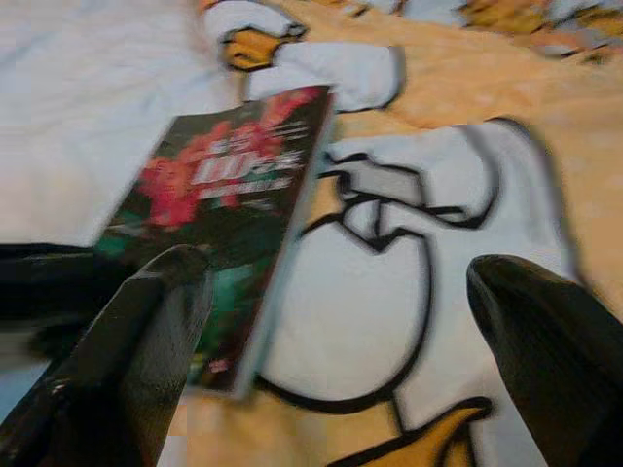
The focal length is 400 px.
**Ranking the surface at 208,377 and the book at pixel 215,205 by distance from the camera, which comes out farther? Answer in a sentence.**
Measured from the camera, the farther of the surface at 208,377 and the book at pixel 215,205 is the book at pixel 215,205.

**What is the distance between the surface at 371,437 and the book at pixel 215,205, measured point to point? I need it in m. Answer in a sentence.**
The actual distance between the surface at 371,437 and the book at pixel 215,205 is close to 0.145 m.

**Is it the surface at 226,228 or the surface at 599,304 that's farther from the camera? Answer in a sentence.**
From the camera's viewpoint, the farther of the surface at 226,228 and the surface at 599,304 is the surface at 226,228.

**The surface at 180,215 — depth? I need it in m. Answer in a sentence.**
Seen from the camera, the surface at 180,215 lies at a depth of 0.231 m.

